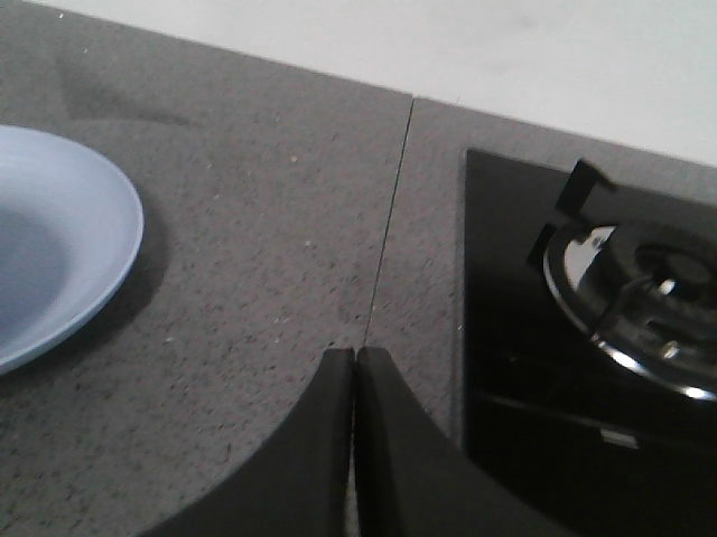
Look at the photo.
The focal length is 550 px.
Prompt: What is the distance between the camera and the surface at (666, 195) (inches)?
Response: That's 20.9 inches.

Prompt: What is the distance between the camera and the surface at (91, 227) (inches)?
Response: That's 13.4 inches.

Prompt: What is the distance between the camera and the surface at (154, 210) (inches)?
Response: That's 14.8 inches.

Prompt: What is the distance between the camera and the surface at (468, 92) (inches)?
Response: That's 24.1 inches.

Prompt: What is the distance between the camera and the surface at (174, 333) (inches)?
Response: That's 11.8 inches.

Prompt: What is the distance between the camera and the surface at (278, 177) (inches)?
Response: That's 17.4 inches.

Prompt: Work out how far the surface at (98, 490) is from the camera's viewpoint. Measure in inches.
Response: Roughly 9.1 inches from the viewpoint.

